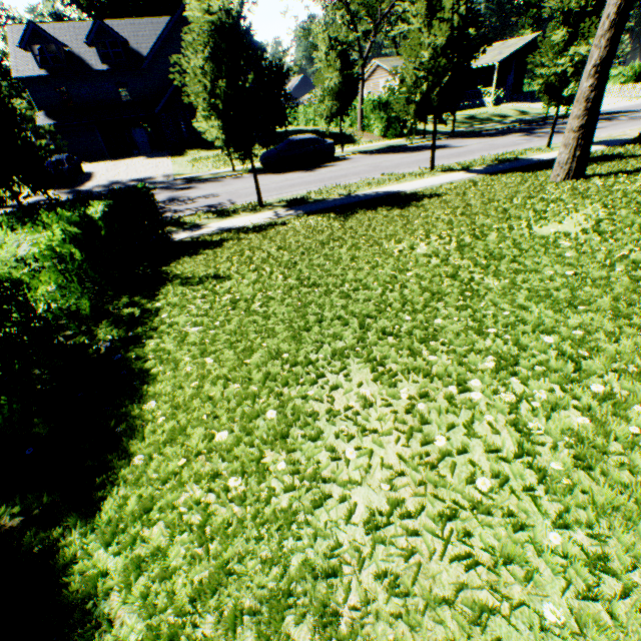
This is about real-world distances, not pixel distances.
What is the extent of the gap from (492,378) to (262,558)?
6.99 feet

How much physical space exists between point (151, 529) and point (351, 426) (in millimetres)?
1467

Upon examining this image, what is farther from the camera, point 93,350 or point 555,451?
point 93,350

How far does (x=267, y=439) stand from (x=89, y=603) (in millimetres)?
1265

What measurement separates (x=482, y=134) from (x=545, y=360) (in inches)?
1105

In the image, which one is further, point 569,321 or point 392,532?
point 569,321

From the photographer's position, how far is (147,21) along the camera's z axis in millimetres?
32031

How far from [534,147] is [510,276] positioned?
17.6m

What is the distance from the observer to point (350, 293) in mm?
4500

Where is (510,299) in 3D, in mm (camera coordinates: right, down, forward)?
(2201, -238, 3717)

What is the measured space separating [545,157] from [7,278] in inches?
744

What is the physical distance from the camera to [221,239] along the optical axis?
9461 millimetres

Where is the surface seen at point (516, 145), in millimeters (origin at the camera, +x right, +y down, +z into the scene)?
(11369, -10148, 18609)

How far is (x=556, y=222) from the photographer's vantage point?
6277mm

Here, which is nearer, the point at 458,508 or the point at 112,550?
the point at 458,508

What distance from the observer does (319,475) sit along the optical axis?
2105mm

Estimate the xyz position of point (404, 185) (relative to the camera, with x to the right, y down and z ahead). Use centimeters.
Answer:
(341, -549, 1306)

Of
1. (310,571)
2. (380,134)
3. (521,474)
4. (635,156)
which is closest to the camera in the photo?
(310,571)

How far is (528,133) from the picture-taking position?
22.0 meters

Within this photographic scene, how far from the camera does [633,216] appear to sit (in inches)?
227

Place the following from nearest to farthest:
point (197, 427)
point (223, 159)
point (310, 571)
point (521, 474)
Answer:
point (310, 571)
point (521, 474)
point (197, 427)
point (223, 159)

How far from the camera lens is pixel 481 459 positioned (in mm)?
2086

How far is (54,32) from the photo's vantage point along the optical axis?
29797 mm
